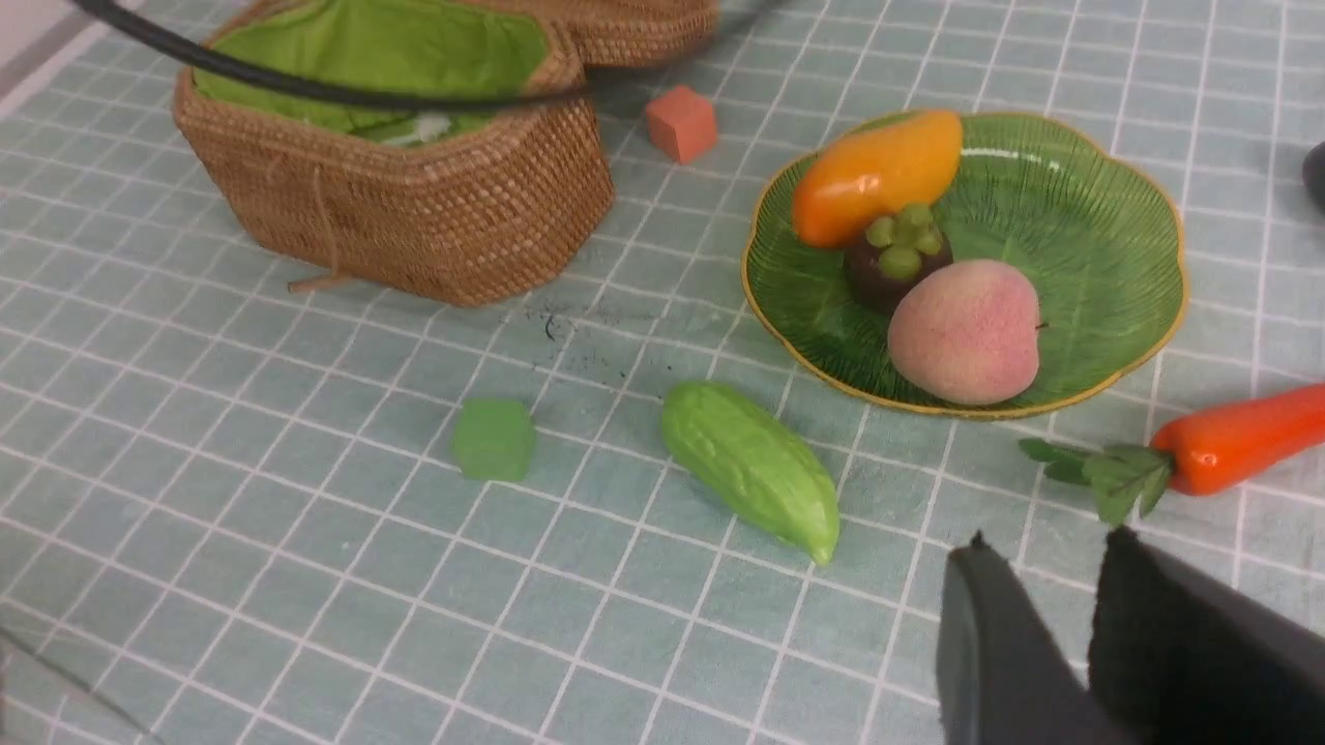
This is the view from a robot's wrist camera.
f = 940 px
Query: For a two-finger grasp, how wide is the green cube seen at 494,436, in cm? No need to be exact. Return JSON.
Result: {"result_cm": 5}
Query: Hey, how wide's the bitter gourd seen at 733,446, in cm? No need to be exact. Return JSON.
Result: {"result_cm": 5}
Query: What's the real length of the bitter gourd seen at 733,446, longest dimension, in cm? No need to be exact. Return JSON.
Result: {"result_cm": 12}
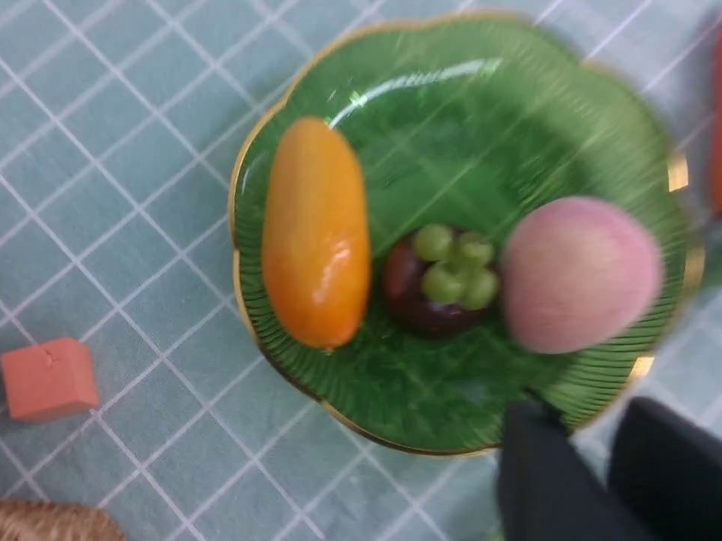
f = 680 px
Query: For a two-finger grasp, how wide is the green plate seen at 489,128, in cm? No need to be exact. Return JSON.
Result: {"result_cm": 24}
